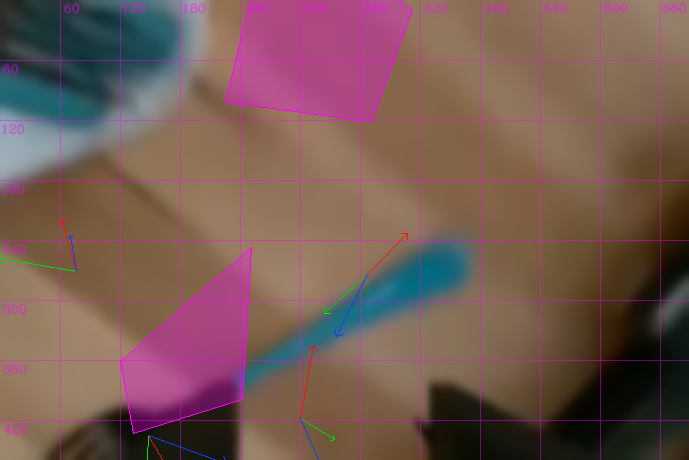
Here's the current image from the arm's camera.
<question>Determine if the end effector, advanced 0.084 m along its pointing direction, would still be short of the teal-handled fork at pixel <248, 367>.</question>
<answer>yes</answer>
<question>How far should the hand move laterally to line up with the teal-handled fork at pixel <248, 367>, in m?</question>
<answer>0.022 m to the left</answer>
